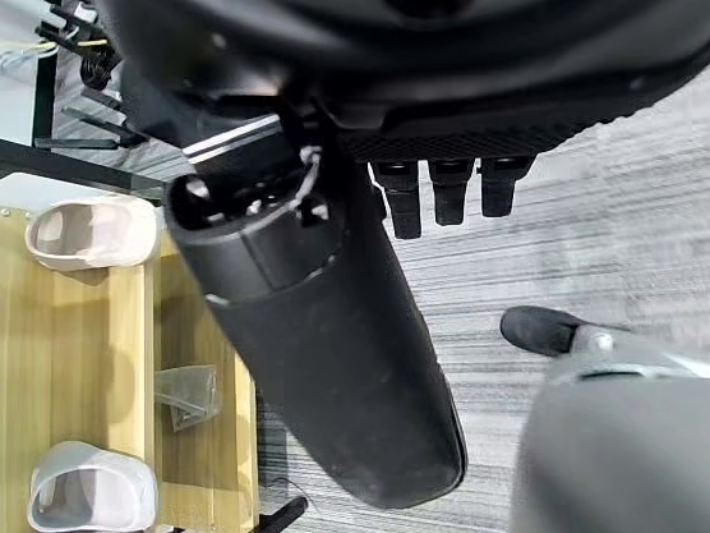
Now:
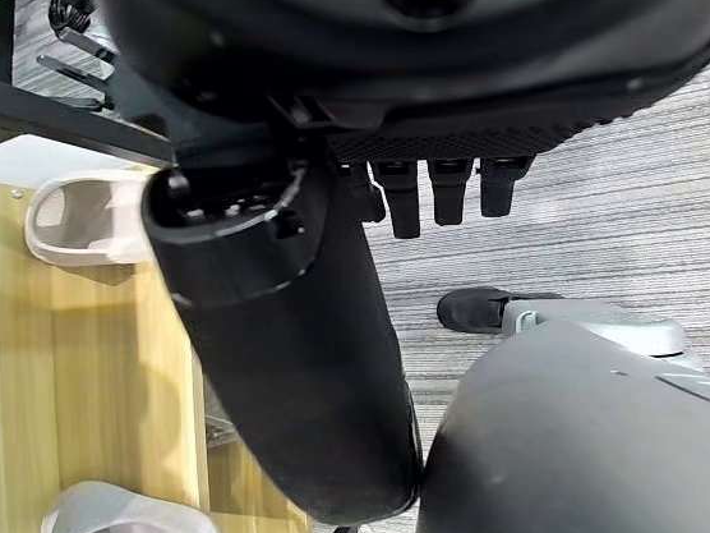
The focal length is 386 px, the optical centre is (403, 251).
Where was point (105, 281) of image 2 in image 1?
[89, 282]
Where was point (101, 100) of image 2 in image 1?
[117, 140]
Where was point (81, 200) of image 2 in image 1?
[72, 219]
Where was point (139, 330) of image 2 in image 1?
[110, 320]
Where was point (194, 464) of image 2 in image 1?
[143, 424]
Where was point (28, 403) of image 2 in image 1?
[30, 377]
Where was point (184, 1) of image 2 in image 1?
on the gripper
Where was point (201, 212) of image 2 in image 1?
on the gripper
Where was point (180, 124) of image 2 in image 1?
on the gripper
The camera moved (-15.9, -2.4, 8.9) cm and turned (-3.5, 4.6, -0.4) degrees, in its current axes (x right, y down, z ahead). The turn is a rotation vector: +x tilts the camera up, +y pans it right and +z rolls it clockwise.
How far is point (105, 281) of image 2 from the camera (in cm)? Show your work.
Same point in image 1: (89, 282)
Lens distortion: small
Corrected for the turn = (89, 282) rotated by (3.5, -4.6, 0.4) degrees = (35, 257)
Shift in x = 35 − 105 = -70 px
Pixels from centre = 35 − 403 = -368 px
Depth = (focal length × move right − pixels from centre × move ahead) ÷ shift = (386 × (-15.9) − (-368) × 8.9) ÷ (-70) = (-6137.4 − (-3275.2)) ÷ (-70) = -2862.2 ÷ (-70) = 40.9 cm
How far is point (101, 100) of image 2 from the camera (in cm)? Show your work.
Same point in image 1: (117, 140)
Lens distortion: small
Corrected for the turn = (117, 140) rotated by (3.5, -4.6, 0.4) degrees = (60, 103)
Shift in x = 60 − 101 = -41 px
Pixels from centre = 60 − 403 = -343 px
Depth = (focal length × move right − pixels from centre × move ahead) ÷ shift = (386 × (-15.9) − (-343) × 8.9) ÷ (-41) = (-6137.4 − (-3052.7)) ÷ (-41) = -3084.7 ÷ (-41) = 75.2 cm
